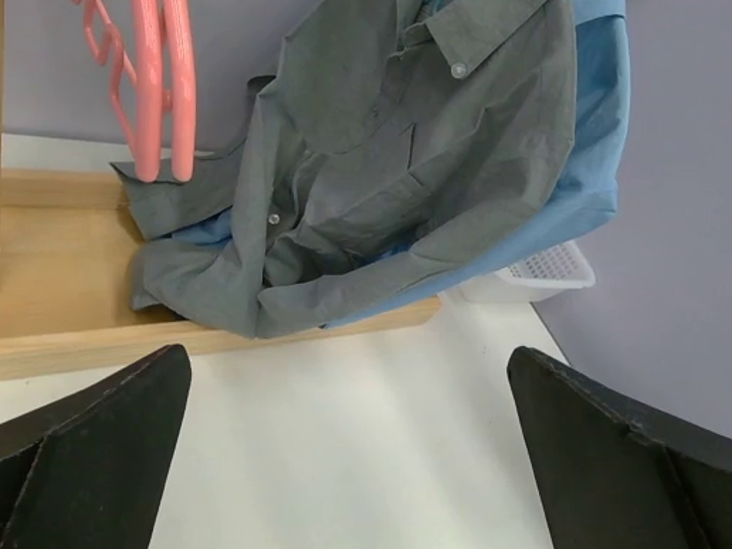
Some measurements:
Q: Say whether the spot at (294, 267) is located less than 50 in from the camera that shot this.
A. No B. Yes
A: B
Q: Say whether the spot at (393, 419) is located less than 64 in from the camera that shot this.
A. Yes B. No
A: A
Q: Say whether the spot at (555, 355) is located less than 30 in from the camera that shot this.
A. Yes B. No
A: B
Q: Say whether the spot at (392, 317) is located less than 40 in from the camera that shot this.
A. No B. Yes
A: B
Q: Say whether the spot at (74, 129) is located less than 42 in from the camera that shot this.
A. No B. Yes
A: B
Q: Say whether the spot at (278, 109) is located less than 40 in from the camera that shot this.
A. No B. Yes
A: B
